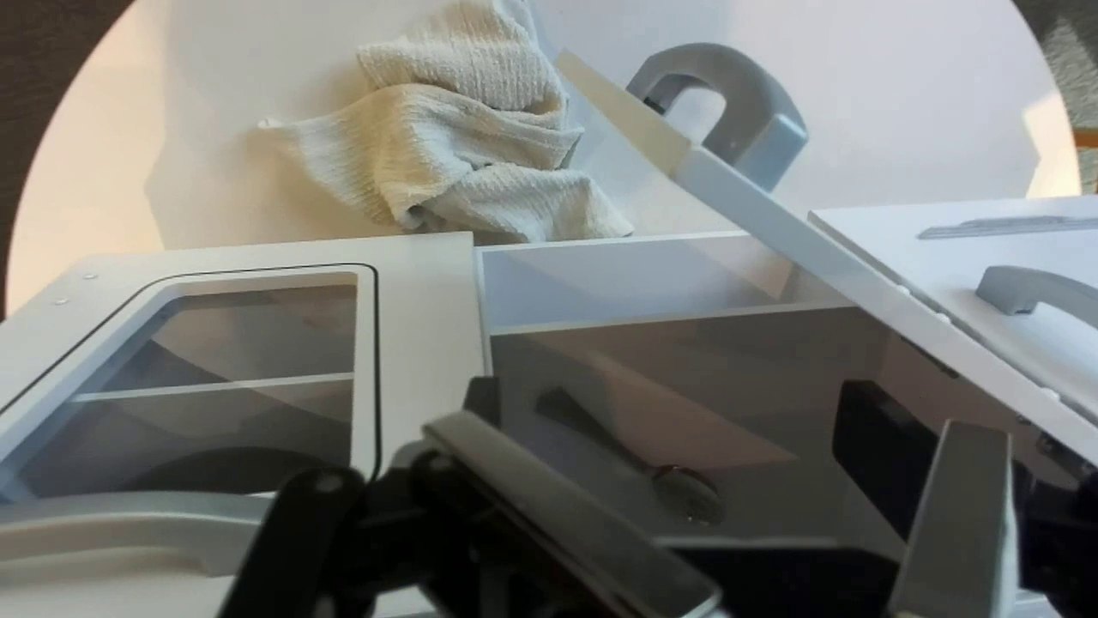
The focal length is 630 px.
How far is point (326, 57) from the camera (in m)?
0.42
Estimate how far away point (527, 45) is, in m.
0.40
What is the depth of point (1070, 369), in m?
0.29
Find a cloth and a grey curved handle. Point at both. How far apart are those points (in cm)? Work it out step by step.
Cloth: at (440, 155), depth ≈ 40.4 cm
Grey curved handle: at (189, 522), depth ≈ 18.0 cm
Difference in the image plane ≈ 16.4 cm
Depth difference = 40.4 - 18.0 = 22.4 cm
Distance = √(difference in the image plane² + depth difference²) = √(16.4² + 22.4²) = 27.8 cm
